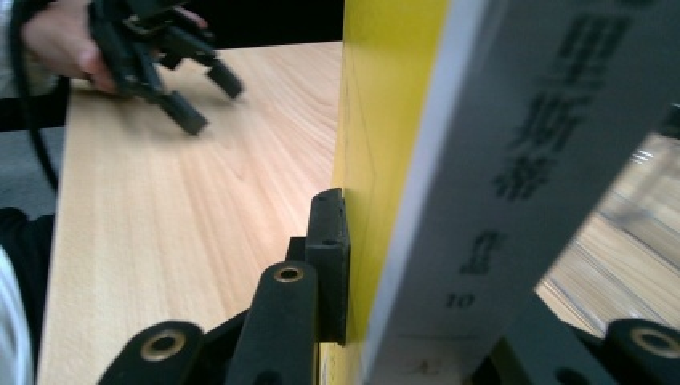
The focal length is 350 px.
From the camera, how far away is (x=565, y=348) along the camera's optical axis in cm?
5.3

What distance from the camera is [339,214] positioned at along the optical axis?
3.67 inches

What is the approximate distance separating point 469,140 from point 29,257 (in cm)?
36.3

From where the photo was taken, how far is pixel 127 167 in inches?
11.00

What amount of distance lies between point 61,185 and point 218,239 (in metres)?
0.134

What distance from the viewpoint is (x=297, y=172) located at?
0.969 ft

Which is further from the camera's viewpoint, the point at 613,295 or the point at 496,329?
the point at 613,295

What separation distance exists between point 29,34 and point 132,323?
0.972ft

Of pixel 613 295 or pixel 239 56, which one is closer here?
pixel 613 295

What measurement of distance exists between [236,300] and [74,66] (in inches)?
11.07

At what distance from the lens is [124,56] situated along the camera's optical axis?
0.286 meters

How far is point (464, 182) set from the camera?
0.117 feet

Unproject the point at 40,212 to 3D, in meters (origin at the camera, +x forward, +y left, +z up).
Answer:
(1.052, 0.908, -0.062)

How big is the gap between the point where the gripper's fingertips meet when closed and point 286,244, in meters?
0.130

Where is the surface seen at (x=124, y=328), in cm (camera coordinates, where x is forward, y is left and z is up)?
(17.7, 11.0, -7.0)

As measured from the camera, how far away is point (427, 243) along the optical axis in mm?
41

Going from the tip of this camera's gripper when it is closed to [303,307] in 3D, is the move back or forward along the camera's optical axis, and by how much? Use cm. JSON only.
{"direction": "back", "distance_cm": 5.0}

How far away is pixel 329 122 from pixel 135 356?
0.329 meters

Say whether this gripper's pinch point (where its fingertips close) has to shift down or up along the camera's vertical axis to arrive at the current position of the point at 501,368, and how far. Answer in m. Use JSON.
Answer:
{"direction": "down", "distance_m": 0.021}

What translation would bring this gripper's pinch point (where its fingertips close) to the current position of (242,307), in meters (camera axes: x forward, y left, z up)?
(0.079, 0.062, -0.057)

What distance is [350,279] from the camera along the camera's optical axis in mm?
79

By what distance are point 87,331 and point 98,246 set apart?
6.0 centimetres

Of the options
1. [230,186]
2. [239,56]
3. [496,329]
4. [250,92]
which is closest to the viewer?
[496,329]

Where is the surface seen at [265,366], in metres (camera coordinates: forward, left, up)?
(0.051, 0.011, -0.026)

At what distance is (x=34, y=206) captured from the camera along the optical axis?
106.9 centimetres

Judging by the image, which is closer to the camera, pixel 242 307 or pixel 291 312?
pixel 291 312

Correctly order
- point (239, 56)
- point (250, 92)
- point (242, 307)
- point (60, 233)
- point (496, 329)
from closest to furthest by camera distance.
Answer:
point (496, 329) < point (242, 307) < point (60, 233) < point (250, 92) < point (239, 56)
